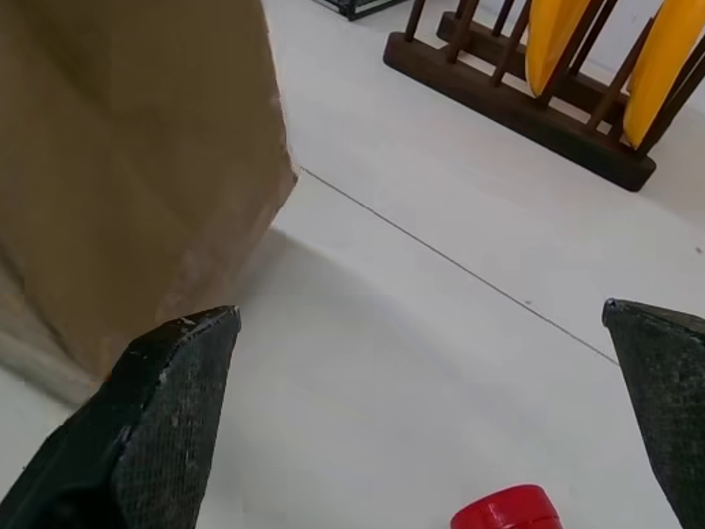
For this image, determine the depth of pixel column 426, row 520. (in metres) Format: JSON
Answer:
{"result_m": 0.163}
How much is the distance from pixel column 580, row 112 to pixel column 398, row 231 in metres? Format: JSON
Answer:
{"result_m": 0.258}
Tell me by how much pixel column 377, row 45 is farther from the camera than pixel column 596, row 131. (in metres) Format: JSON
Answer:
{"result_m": 0.064}
